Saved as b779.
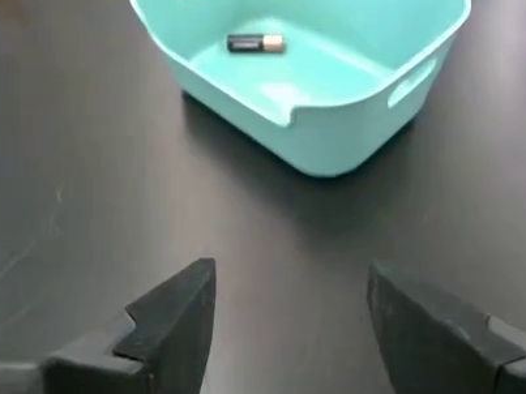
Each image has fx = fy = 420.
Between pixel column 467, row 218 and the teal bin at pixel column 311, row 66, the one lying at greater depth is the teal bin at pixel column 311, row 66.
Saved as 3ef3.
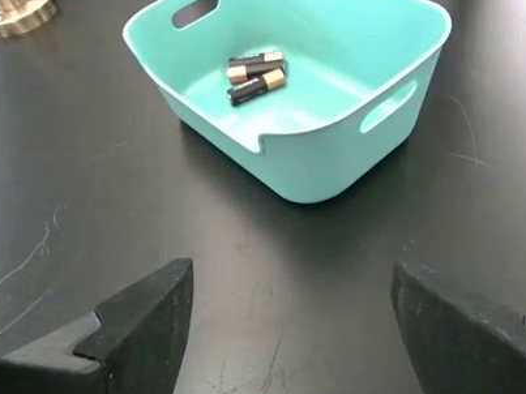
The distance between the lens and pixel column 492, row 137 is 32.9 centimeters.
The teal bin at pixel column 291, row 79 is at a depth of 41.3 centimeters.
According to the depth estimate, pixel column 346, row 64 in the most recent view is 38.9 centimeters from the camera.
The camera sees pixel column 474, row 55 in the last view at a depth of 40.3 centimeters.
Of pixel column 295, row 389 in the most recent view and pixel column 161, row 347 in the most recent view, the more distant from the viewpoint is pixel column 295, row 389 in the most recent view.
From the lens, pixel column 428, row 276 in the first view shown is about 25.5 centimeters away.
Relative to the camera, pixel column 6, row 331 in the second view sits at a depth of 27.3 centimeters.
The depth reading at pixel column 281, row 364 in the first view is 23.0 centimeters.
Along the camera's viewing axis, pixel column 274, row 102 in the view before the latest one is 36.9 centimeters out.
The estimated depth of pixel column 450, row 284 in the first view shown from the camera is 25.0 centimeters.
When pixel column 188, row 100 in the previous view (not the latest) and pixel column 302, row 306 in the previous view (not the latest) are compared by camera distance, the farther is pixel column 188, row 100 in the previous view (not the latest).
